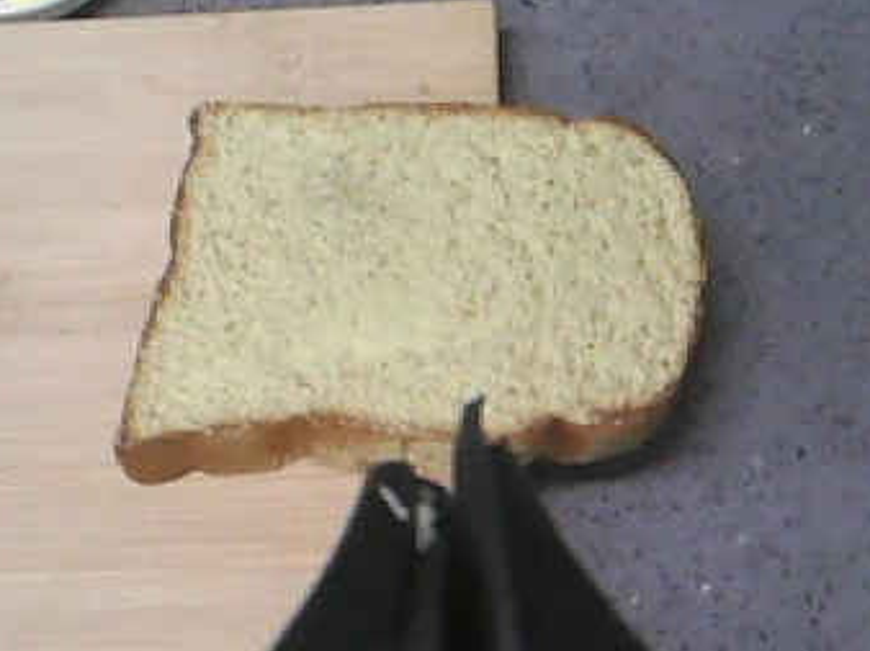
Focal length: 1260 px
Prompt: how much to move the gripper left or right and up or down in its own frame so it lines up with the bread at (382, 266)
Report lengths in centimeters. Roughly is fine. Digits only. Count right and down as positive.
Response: -1, 6

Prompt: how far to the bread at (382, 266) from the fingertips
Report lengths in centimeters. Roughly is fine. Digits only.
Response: 21

